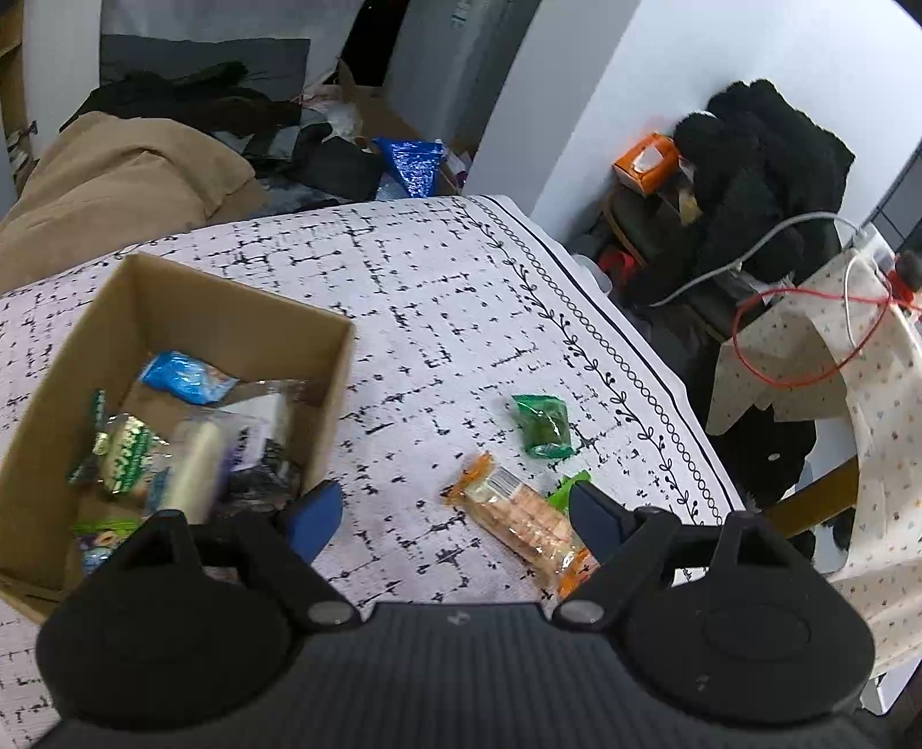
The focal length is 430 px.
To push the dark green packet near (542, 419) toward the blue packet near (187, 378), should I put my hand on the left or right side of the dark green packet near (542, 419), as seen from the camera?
right
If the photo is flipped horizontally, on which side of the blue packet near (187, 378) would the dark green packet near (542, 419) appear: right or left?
left
